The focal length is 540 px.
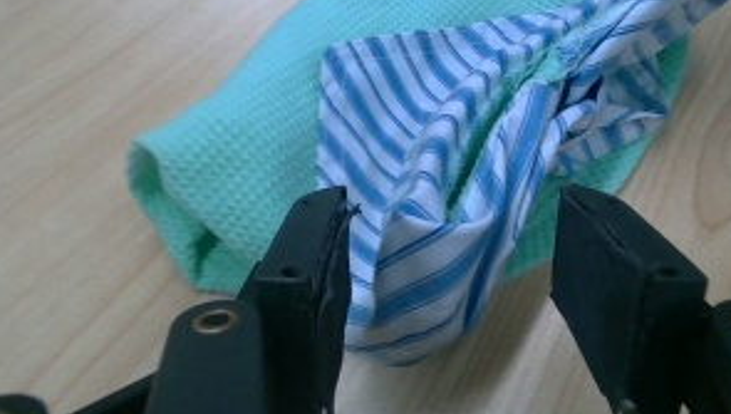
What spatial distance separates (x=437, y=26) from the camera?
16.9 centimetres

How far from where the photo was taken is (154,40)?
0.213 m

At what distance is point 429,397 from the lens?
13.4 centimetres

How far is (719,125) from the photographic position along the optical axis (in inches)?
6.12

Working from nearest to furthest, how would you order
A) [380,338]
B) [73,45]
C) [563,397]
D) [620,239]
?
[620,239] < [380,338] < [563,397] < [73,45]

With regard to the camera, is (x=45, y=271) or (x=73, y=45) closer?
(x=45, y=271)

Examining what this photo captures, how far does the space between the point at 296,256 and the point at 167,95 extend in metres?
0.143

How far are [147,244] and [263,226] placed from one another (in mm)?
50

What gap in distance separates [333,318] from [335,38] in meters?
0.103

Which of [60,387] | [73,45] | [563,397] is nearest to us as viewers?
[563,397]

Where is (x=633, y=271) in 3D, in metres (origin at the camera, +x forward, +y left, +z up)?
(0.071, -0.036, -0.009)

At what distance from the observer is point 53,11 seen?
23.2 centimetres

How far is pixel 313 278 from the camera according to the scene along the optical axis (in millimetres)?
72

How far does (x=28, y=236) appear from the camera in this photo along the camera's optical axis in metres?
0.176

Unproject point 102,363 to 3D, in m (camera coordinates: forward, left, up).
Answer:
(0.152, 0.072, -0.043)

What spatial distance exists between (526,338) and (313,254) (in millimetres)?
81

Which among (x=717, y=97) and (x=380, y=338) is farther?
(x=717, y=97)

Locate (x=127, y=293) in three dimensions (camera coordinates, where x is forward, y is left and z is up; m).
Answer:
(0.161, 0.069, -0.025)

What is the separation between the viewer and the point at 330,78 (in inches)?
5.84

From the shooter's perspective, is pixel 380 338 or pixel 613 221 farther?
pixel 380 338

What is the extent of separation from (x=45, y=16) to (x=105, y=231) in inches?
4.63

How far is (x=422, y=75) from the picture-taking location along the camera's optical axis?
0.157 meters

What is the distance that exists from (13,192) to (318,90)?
4.50 inches
